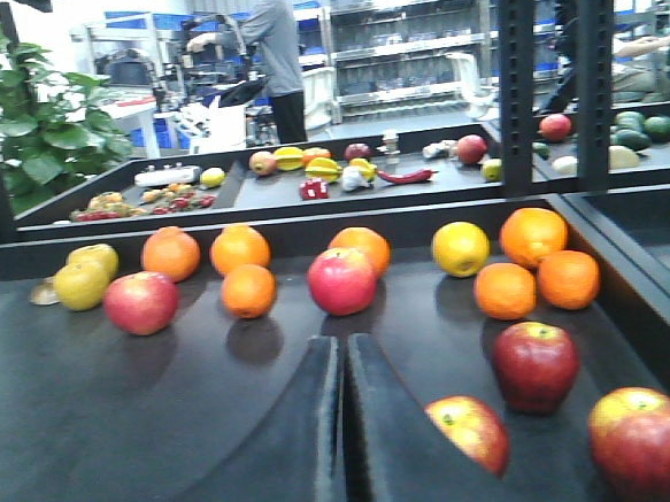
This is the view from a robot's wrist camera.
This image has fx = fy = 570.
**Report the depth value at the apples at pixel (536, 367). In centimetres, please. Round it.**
The apples at pixel (536, 367) sits about 52 centimetres away.

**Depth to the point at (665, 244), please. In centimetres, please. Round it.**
I'd say 90 centimetres.

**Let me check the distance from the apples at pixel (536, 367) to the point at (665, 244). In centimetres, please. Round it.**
roughly 52 centimetres

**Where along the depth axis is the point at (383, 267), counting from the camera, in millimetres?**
The point at (383, 267) sits about 877 millimetres away.

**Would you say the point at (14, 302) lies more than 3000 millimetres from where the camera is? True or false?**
false

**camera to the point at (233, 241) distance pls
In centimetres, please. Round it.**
94 centimetres.

